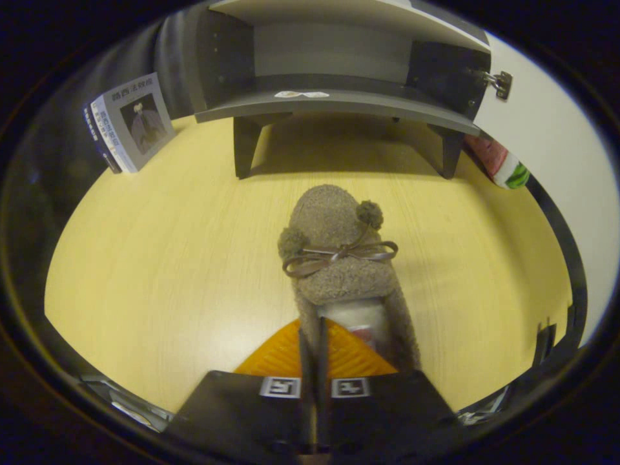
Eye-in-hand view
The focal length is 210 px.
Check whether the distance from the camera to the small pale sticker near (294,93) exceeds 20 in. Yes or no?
no
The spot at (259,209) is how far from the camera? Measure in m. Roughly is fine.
0.25 m
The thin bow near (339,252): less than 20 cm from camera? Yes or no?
yes
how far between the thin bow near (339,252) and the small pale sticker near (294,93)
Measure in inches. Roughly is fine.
9 in
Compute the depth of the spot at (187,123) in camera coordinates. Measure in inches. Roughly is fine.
18 in
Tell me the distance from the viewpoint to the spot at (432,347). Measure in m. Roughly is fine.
0.16 m
